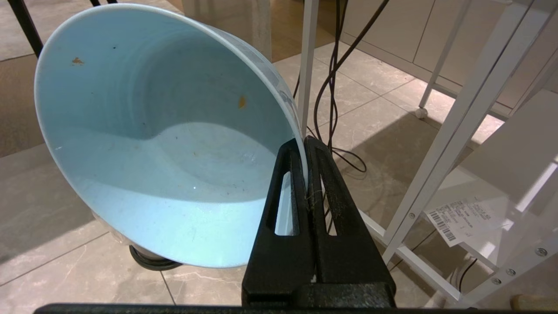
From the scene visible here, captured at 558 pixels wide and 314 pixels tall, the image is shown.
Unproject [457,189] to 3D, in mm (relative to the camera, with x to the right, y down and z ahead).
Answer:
(405, 68, 633)

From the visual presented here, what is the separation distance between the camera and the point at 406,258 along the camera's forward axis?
0.69 metres

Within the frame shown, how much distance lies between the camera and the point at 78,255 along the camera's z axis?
0.84m

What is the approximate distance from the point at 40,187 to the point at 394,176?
1.32 meters

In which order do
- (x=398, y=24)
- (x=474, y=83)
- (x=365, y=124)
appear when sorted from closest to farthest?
(x=474, y=83) → (x=365, y=124) → (x=398, y=24)

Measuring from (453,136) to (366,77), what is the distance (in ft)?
3.95

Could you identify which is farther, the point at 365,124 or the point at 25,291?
the point at 365,124

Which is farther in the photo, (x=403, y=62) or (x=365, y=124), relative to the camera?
(x=403, y=62)

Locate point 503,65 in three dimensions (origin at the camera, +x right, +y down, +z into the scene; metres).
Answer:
(0.292, -0.124, 0.360)

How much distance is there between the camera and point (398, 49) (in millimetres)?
1570

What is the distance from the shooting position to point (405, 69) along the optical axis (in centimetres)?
158.2

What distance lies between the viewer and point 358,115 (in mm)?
1310

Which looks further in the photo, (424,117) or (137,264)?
(424,117)

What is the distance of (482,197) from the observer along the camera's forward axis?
61.9 centimetres

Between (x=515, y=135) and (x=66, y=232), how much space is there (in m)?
1.39

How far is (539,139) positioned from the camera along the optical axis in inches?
30.07

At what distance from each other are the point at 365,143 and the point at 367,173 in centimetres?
17.1

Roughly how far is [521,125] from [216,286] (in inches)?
39.13

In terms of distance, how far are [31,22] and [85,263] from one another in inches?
37.78

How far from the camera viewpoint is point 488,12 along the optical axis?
3.792 ft

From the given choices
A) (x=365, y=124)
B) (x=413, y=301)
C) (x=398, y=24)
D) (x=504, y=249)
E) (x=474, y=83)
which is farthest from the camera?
(x=398, y=24)

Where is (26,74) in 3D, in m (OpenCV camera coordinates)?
(-1.492, -0.506, 1.638)

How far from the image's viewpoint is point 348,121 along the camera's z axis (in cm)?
127.8
